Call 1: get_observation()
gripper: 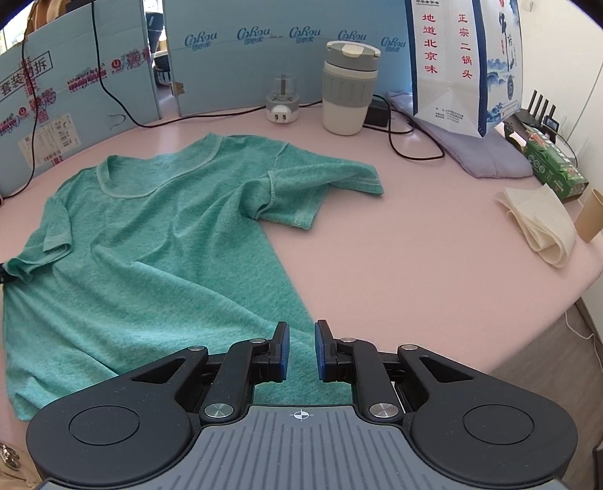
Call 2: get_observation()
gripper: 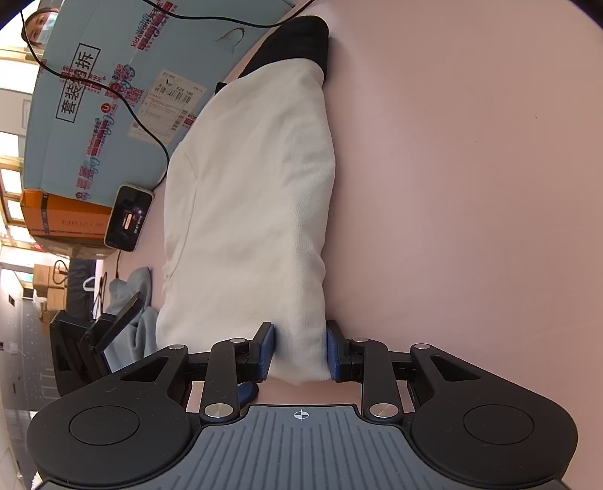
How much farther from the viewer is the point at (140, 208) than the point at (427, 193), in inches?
~13.1 inches
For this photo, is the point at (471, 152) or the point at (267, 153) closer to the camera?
the point at (471, 152)
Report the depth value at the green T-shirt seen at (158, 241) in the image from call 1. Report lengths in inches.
~11.1 inches
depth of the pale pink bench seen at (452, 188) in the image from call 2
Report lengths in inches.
~4.9 inches
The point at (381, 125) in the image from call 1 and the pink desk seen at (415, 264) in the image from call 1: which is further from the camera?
the point at (381, 125) in the image from call 1
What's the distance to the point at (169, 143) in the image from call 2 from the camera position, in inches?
~15.6 inches
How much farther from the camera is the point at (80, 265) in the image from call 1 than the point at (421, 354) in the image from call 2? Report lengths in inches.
6.7 inches
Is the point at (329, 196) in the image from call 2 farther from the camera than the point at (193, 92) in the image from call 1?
no
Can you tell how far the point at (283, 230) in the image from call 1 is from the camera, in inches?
~11.9 inches
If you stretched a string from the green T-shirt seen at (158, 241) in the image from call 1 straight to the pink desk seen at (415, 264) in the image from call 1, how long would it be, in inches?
~11.1 inches
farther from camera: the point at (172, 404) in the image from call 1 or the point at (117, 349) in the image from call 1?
the point at (117, 349) in the image from call 1
